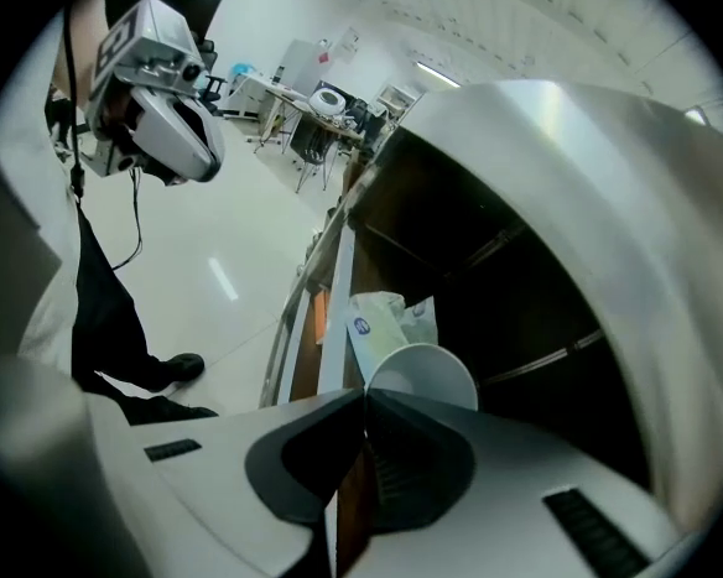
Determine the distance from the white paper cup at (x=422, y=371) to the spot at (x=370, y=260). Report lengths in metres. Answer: The distance is about 0.309 m.
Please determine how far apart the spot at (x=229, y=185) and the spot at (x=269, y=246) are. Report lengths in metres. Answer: I'd say 0.803 m.
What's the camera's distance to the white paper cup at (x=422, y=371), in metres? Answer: The camera is 0.125 m from the white paper cup at (x=422, y=371).
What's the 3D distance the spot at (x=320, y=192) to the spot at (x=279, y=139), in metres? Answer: Straight line: 1.404 m.
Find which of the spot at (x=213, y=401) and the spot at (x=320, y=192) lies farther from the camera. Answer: The spot at (x=320, y=192), it's more distant.
